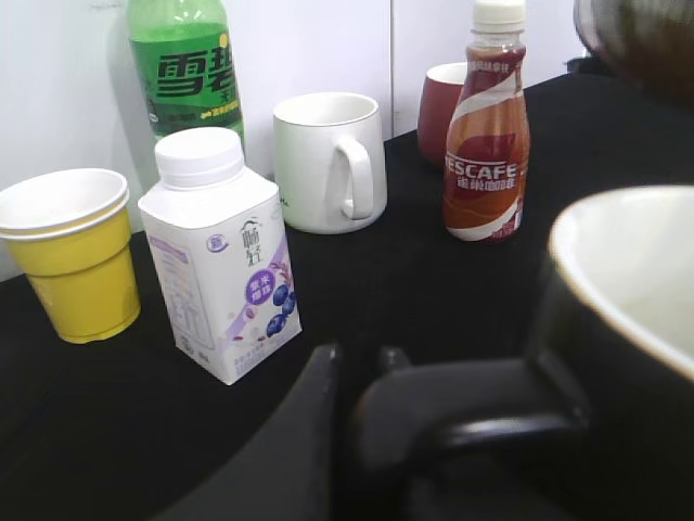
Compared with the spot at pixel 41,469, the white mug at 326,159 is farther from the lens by 14.5 centimeters.
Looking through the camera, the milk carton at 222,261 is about 24.9 centimeters away.
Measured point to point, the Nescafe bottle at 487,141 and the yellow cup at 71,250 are 25.9 centimeters apart.
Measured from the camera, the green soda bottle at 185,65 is 32.3 centimeters away.
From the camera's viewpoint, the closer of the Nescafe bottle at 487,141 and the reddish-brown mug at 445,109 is the Nescafe bottle.
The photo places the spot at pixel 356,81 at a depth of 52.8 centimeters.
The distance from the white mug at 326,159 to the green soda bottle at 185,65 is 11.1 centimeters.
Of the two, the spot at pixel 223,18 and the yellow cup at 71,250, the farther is the spot at pixel 223,18.
